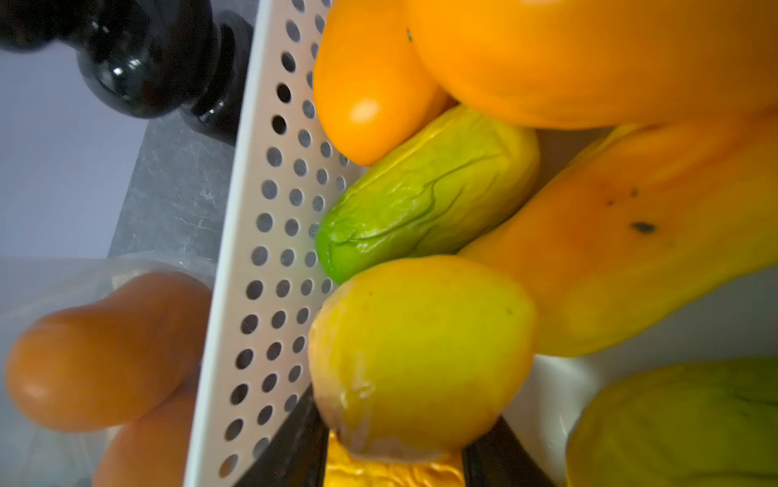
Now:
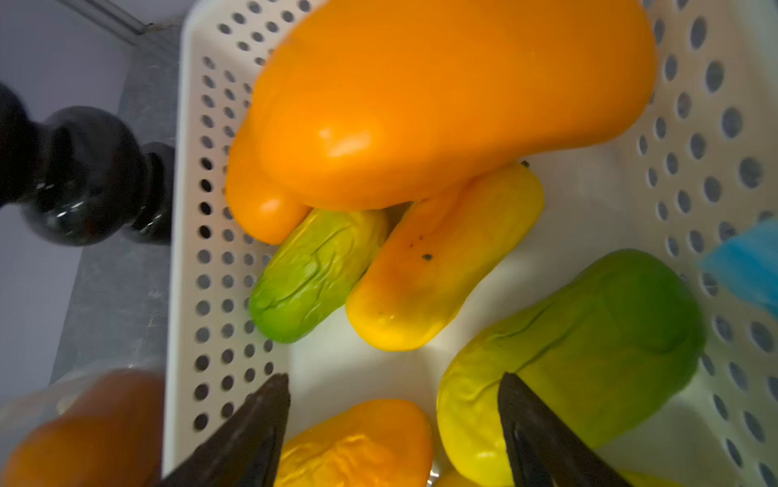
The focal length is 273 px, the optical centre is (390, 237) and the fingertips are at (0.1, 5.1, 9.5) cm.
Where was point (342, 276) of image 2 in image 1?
[459, 228]
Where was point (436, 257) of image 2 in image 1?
[666, 230]
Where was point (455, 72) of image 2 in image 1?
out of view
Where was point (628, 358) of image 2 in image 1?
out of view
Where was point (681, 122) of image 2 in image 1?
out of view
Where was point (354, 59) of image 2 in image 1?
out of view
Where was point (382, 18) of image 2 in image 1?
out of view
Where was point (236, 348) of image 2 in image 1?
[294, 279]
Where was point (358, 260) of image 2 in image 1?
[489, 209]
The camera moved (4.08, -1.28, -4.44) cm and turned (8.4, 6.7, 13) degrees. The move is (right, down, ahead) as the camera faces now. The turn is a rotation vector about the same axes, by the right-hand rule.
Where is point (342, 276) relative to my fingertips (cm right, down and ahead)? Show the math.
Same point in image 1: (459, 228)
Lens distortion: small
With the camera's turn undone = (459, 228) rotated by (-8.4, -6.7, -13) degrees = (427, 256)
Parallax in x = 427 - 342 = 85 px
Pixels from centre = 427 - 390 = 37 px
Depth = (focal length * move right - pixels from centre * move ahead) / parallax = (273 * 4.08 - 37 * (-4.44)) / 85 = (1113.84 - (-164.28)) / 85 = 1278.12 / 85 = 15.0 cm
Right of the camera = (x - centre x) * depth / focal length = (342 - 390) * 15.0 / 273 = -2.6 cm
Down from the camera = (y - centre y) * depth / focal length = (276 - 237) * 15.0 / 273 = 2.1 cm
From the fingertips = (right, down, depth) - fingertips = (-2.6, 2.1, 15.0) - (0.1, 5.1, 9.5) = (-2.7, -3.0, 5.5) cm
Between the fingers? no
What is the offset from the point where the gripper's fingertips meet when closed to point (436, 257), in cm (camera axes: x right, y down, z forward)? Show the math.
Same point in image 1: (666, 230)
Lens distortion: small
With the camera's turn undone = (666, 230) rotated by (-8.4, -6.7, -13) degrees = (603, 216)
Parallax in x = 603 - 436 = 167 px
Pixels from centre = 603 - 390 = 213 px
Depth = (focal length * move right - pixels from centre * move ahead) / parallax = (273 * 4.08 - 213 * (-4.44)) / 167 = (1113.84 - (-945.72)) / 167 = 2059.56 / 167 = 12.3 cm
Right of the camera = (x - centre x) * depth / focal length = (436 - 390) * 12.3 / 273 = 2.1 cm
Down from the camera = (y - centre y) * depth / focal length = (257 - 237) * 12.3 / 273 = 0.9 cm
From the fingertips = (right, down, depth) - fingertips = (2.1, 0.9, 12.3) - (0.1, 5.1, 9.5) = (2.0, -4.2, 2.8) cm
Between the fingers? no
